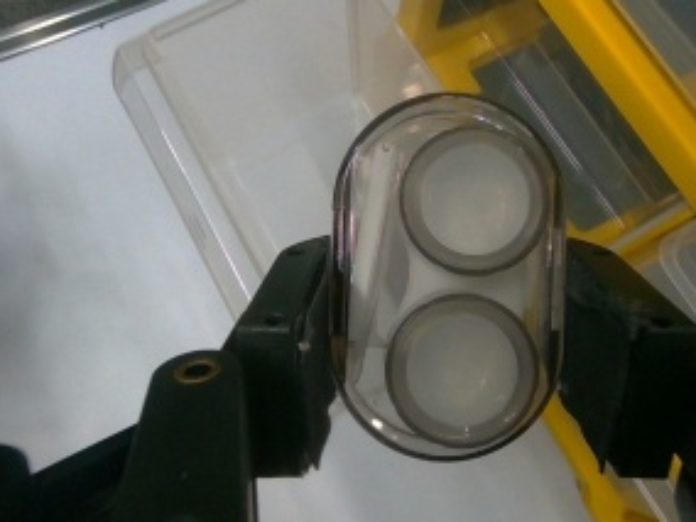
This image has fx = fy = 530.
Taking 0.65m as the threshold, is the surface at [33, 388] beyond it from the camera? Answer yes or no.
no
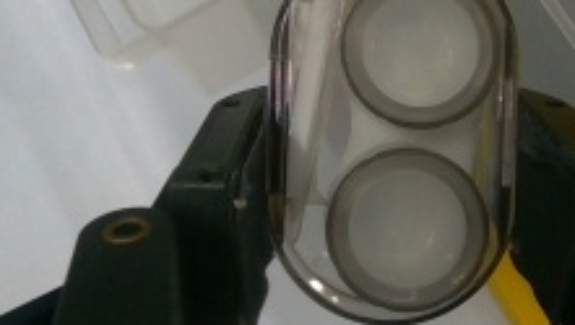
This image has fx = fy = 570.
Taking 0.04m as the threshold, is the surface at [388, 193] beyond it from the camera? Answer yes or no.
yes
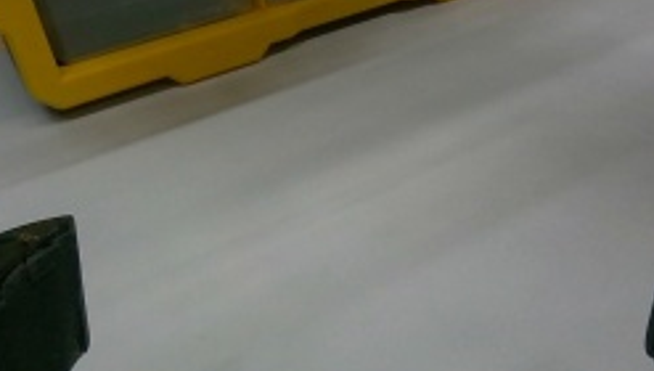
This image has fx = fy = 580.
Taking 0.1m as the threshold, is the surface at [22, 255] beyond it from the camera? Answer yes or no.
no
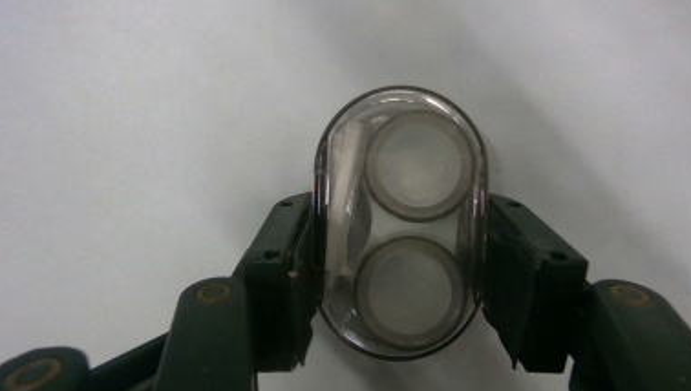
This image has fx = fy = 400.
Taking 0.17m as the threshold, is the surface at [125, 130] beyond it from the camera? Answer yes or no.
no
